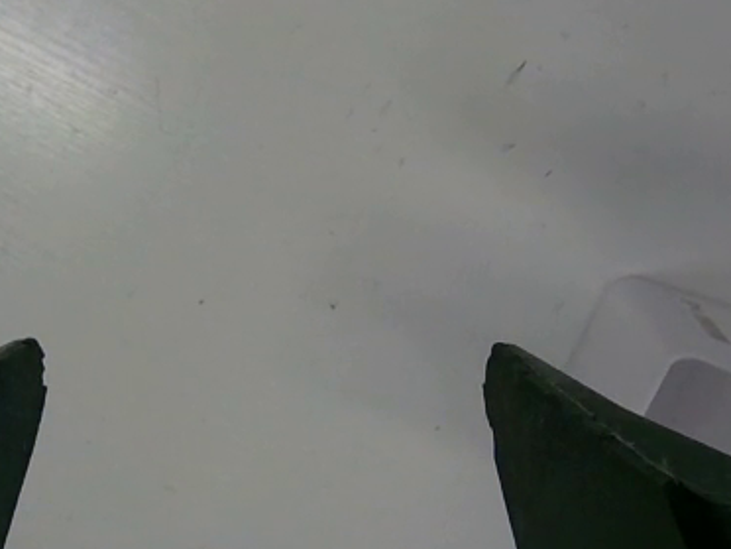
camera-to-point (26,278) minus camera-to-point (661,487)?
(A) 14 centimetres
(B) 46 centimetres
(C) 84 centimetres
(D) 25 centimetres
D
At what distance from the camera does point (472,91) appear?
(A) 11 centimetres
(B) 18 centimetres
(C) 30 centimetres
(D) 6 centimetres
C
How distant is point (474,455) from point (71,449)?
(A) 37 centimetres
(B) 19 centimetres
B
